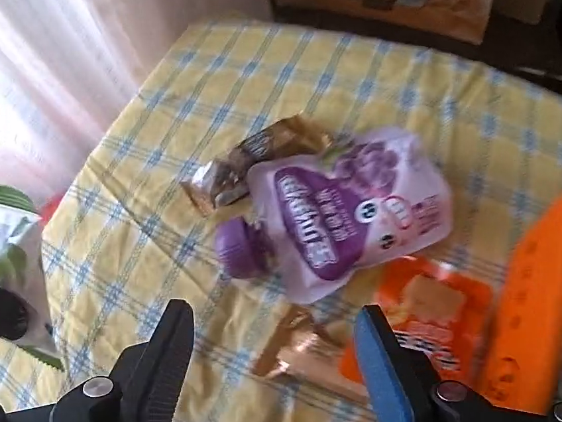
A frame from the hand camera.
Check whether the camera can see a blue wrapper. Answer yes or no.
no
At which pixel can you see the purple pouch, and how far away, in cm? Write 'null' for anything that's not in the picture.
(335, 210), 21 centimeters
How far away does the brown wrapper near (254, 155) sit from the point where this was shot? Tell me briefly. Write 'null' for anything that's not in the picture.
It's roughly 23 centimeters from the lens.
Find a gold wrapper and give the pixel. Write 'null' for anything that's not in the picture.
(295, 349)
